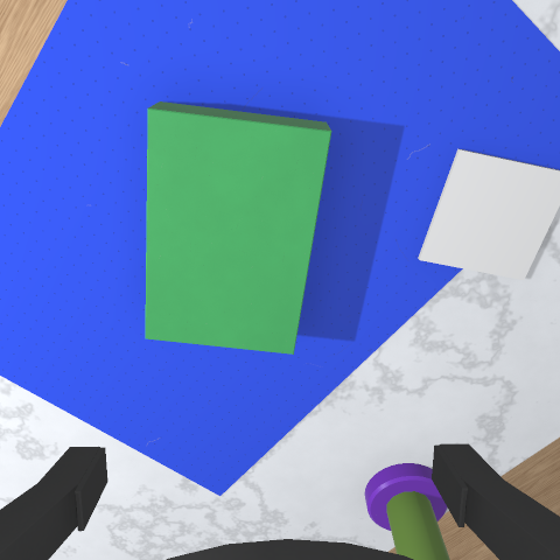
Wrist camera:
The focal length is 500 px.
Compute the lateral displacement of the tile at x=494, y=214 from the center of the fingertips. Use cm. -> right 19.4 cm
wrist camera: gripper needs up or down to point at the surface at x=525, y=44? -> up
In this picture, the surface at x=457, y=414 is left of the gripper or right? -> right
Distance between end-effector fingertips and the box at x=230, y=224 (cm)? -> around 25.5 cm
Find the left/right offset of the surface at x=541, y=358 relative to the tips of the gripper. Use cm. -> right 27.3 cm
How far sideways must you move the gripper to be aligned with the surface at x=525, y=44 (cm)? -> right 19.3 cm
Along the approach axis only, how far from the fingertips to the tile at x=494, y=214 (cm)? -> around 28.0 cm
